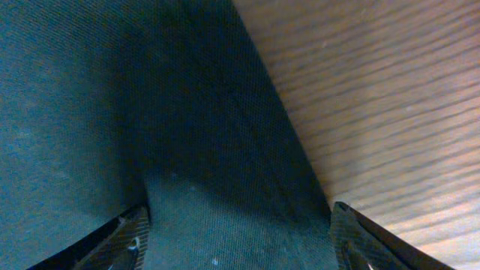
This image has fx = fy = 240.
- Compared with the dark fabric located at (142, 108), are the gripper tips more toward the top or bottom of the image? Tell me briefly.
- The gripper tips are nearer the bottom of the image than the dark fabric located at (142, 108).
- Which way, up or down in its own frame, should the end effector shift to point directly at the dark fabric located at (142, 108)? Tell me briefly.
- It's up in the gripper's frame.
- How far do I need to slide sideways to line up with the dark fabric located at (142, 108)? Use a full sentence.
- The side-to-side move that centers the gripper on the dark fabric located at (142, 108) is 3.4 centimeters left.
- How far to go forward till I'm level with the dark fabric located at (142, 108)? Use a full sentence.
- Only counting the approach direction, the dark fabric located at (142, 108) is forward of the fingertip plane by 1.2 centimeters.
